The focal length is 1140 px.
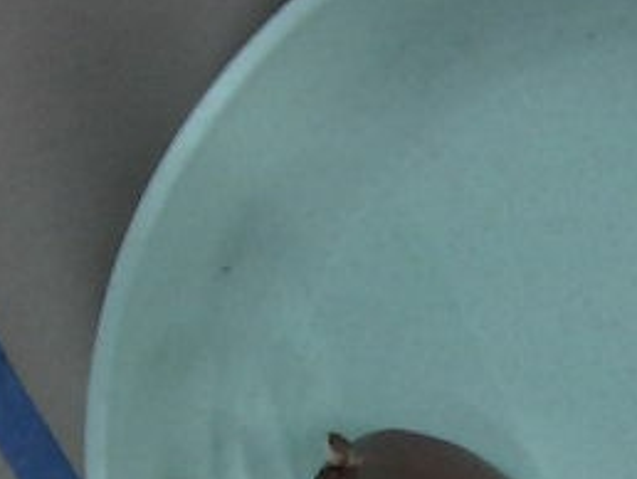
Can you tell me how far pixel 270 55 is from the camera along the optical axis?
0.560ft

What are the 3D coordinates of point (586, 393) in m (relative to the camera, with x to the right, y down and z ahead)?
(0.048, 0.028, 0.200)

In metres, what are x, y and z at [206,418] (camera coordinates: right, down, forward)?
(-0.019, 0.031, 0.197)

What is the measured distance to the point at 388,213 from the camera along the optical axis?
0.642 ft

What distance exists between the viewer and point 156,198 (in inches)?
6.86

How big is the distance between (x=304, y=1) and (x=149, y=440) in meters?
0.075

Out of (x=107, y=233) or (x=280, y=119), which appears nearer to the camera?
(x=280, y=119)

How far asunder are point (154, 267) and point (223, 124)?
25 mm

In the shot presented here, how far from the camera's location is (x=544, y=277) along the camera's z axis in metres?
0.197

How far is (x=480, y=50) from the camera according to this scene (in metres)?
0.187

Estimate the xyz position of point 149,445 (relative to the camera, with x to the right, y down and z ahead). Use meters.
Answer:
(-0.028, 0.034, 0.190)

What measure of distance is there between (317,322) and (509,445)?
0.137ft

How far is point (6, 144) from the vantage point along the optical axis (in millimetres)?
201

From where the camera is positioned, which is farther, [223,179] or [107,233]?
[107,233]

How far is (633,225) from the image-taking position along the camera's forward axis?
195mm

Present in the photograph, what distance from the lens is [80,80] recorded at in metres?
0.199

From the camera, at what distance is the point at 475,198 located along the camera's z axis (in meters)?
0.195

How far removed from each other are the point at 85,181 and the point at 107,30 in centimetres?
2.5

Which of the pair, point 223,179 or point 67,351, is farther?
point 67,351

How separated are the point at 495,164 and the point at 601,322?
0.112 feet

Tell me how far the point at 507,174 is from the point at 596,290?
0.085 ft
